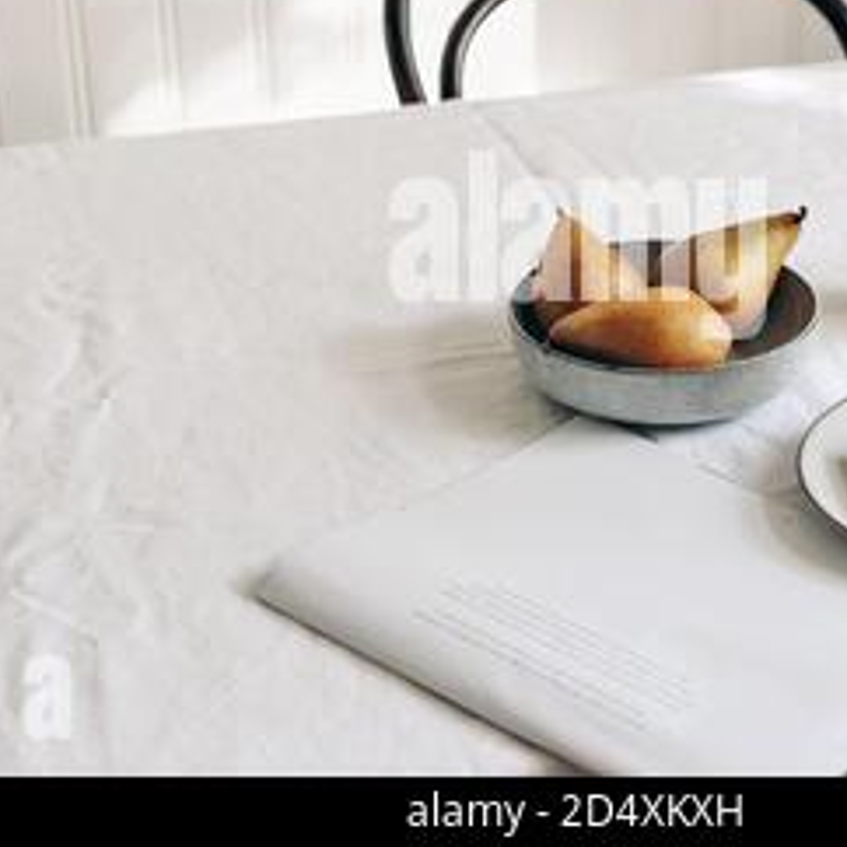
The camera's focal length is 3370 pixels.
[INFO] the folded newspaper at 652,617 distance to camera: 1.6 m
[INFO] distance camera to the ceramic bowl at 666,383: 1.8 m
